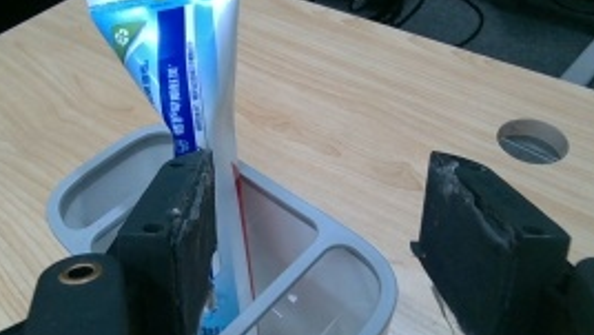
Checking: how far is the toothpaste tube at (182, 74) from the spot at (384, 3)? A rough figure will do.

It comes to 1674 millimeters.

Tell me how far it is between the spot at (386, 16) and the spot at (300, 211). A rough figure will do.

Around 1632 millimeters.

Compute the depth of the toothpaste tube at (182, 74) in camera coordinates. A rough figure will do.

Estimated at 160 millimeters.

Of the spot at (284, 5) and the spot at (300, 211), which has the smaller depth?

Should be the spot at (300, 211).

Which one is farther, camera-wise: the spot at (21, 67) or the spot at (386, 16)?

The spot at (386, 16) is more distant.

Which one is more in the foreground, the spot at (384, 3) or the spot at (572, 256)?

The spot at (572, 256) is closer to the camera.

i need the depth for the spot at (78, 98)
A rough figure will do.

443 millimeters, roughly.

